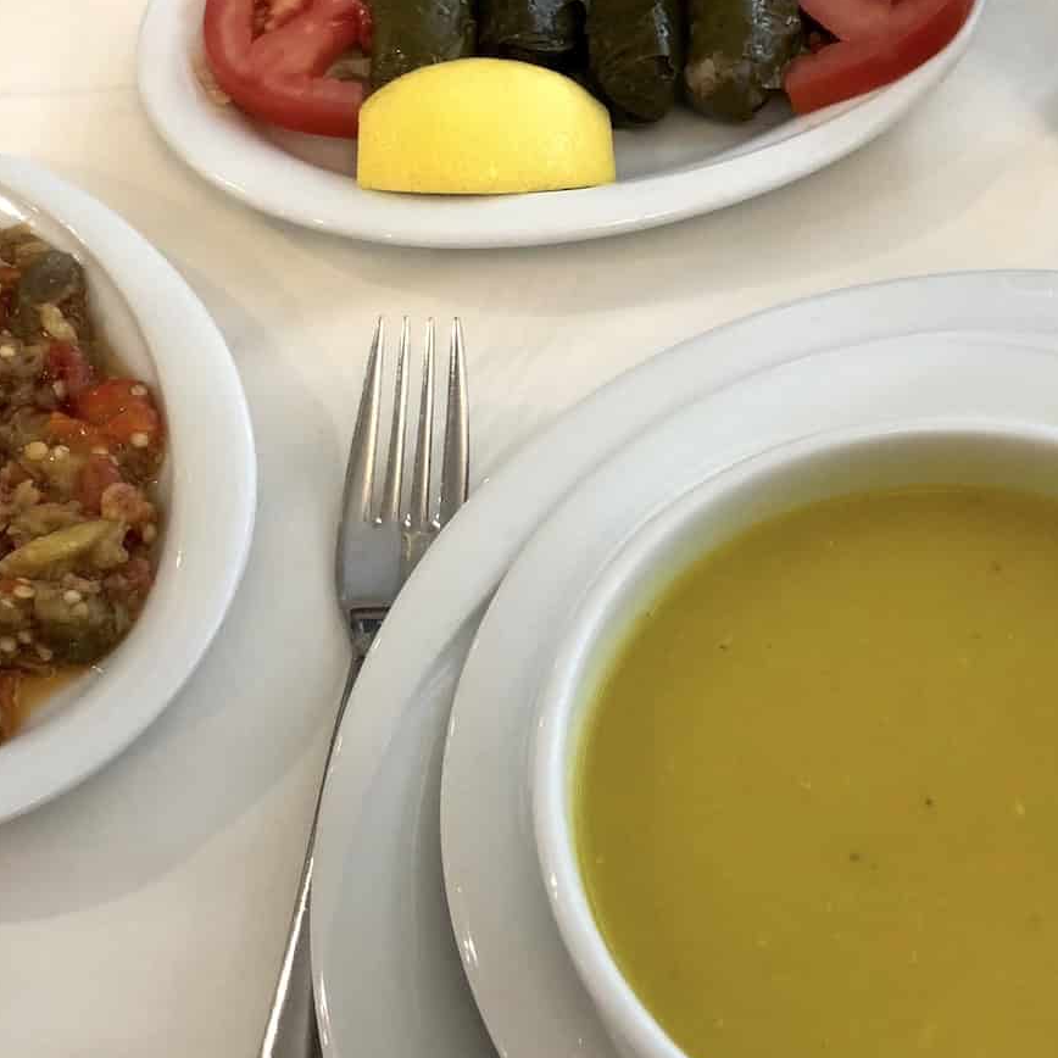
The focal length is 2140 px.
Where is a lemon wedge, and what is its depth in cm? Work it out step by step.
Position in the image: (484, 132)
Edge pixels: (358, 131), (612, 132)
Size in the image = √((612 − 358)² + (132 − 131)²) = 254 px
True size ≈ 5.3 cm
Depth = focal length × true size ÷ size in the image = 2140 × 5.3 ÷ 254 = 44.7 cm
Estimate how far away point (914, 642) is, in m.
0.326
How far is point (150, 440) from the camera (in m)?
0.423
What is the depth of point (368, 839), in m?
0.330
